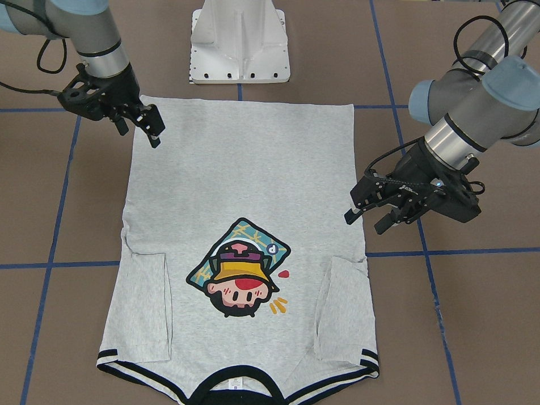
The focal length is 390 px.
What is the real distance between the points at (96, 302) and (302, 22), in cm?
91.9
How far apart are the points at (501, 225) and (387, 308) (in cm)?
34.3
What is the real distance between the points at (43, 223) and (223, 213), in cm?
39.0
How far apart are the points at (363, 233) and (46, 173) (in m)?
0.73
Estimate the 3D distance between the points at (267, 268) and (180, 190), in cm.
26.8
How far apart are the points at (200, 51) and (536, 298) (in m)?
0.99
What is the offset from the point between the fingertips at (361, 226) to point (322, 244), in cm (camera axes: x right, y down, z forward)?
-4.6, 4.6, 16.6
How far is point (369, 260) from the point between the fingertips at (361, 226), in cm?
18.0
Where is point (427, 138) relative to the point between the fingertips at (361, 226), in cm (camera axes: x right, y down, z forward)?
6.7, -13.4, -11.8
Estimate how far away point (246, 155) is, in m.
0.93
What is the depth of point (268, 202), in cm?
88.8
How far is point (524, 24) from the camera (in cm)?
69.0
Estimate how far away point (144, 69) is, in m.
1.03
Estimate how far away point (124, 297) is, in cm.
78.6
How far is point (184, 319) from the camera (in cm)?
77.6
